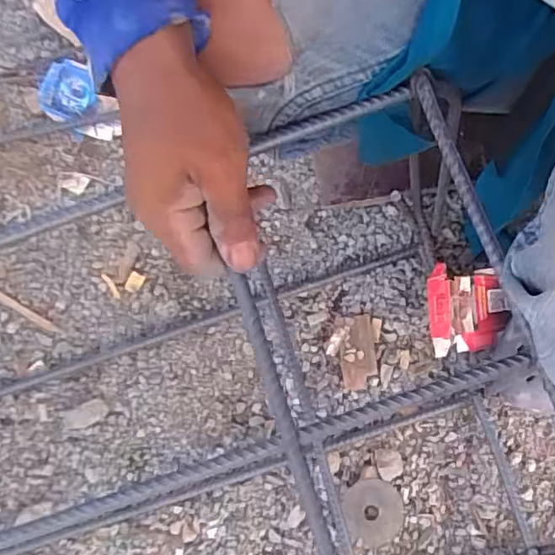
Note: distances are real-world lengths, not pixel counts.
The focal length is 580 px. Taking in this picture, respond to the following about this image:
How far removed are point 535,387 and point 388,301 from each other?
182mm

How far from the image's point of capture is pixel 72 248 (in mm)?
701

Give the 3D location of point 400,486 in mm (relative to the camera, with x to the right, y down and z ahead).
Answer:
(127, 215, 560)

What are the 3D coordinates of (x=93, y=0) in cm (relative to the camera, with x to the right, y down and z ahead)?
(-8.7, -13.3, 32.0)

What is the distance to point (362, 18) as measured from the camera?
366 mm

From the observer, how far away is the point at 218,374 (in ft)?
2.071

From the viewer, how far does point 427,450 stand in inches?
22.47

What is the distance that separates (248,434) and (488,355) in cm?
26.9

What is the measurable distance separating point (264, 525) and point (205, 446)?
102mm

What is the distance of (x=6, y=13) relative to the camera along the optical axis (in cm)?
81.6

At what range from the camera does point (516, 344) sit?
21.27 inches

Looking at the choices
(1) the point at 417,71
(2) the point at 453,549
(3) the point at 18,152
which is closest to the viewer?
(1) the point at 417,71

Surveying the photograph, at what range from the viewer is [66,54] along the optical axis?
0.773 meters

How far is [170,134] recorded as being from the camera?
0.319m

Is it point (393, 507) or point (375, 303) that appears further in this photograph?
point (375, 303)

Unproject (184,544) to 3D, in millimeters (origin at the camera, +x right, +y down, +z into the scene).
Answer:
(-92, 269, 568)

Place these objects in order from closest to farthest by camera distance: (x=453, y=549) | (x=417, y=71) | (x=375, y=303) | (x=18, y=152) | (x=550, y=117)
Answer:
(x=417, y=71), (x=550, y=117), (x=453, y=549), (x=375, y=303), (x=18, y=152)

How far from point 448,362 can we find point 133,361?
34.0cm

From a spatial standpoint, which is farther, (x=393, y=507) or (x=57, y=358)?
(x=57, y=358)

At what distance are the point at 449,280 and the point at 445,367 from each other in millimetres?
96

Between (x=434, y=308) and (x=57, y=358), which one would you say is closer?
(x=434, y=308)

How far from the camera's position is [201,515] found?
0.573 meters

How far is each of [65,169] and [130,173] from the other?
0.439 meters
